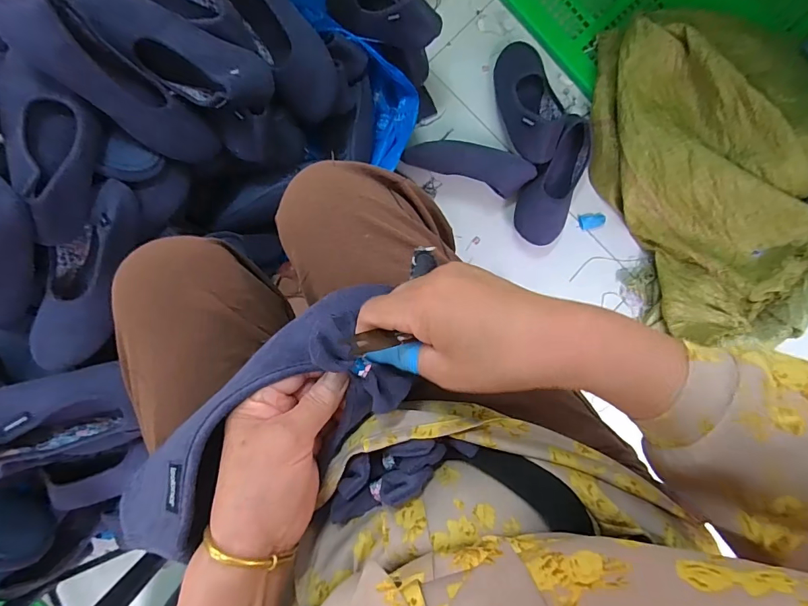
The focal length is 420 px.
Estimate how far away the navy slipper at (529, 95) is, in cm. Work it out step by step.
Edge pixels: (502, 49), (552, 157)
Actual size across the line of sight ≈ 22.3 cm
Apparent size = √((552 − 502)² + (157 − 49)²) = 119 px
Depth = focal length × actual size / apparent size = 420 × 22.3 / 119 = 78.7 cm
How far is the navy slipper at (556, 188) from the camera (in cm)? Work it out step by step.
Edge pixels: (578, 115), (530, 243)
Actual size across the line of sight ≈ 25.4 cm
Apparent size = √((578 − 530)² + (243 − 115)²) = 137 px
Depth = focal length × actual size / apparent size = 420 × 25.4 / 137 = 77.9 cm
